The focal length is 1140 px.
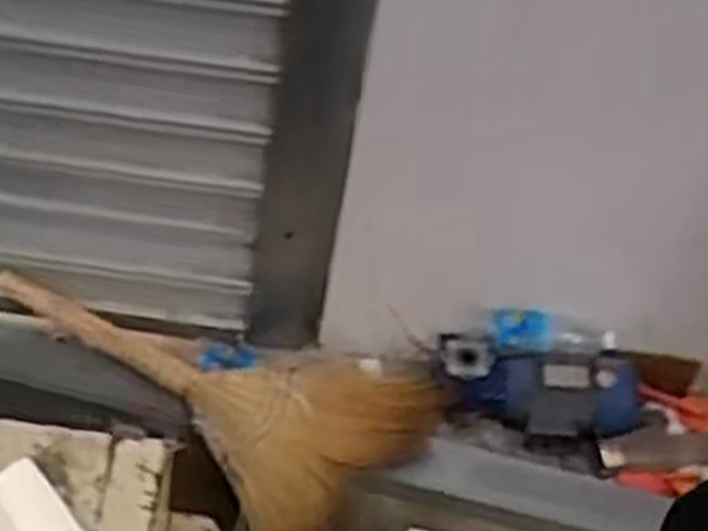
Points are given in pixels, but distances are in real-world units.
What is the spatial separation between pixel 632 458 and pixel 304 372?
55.9 cm

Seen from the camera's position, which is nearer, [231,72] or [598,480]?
[231,72]

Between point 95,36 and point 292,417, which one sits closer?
point 95,36

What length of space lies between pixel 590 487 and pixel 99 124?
3.116 ft

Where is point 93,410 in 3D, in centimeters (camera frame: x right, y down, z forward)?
(-41.7, 23.2, 179.9)

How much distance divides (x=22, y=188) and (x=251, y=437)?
51.4 centimetres

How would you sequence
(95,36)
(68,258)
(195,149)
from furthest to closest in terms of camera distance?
(68,258), (195,149), (95,36)

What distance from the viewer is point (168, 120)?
1.623 metres

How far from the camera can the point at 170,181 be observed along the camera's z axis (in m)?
1.710

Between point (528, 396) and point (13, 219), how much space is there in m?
0.879

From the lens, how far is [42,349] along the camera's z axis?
1.787 metres

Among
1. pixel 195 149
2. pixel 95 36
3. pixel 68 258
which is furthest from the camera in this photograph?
pixel 68 258

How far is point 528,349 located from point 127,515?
1245 millimetres

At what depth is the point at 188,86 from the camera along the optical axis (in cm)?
157.0

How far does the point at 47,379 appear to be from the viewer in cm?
178.2

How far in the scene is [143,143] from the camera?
1.660 m

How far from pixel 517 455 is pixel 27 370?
80.0 cm

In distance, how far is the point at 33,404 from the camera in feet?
5.857

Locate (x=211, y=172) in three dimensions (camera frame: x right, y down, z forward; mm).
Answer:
(-208, -136, 1672)

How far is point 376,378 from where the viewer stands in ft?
6.146

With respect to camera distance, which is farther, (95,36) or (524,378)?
(524,378)

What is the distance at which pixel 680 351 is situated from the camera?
6.579 ft

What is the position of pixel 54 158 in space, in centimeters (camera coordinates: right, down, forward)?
(-44.0, -15.9, 166.7)
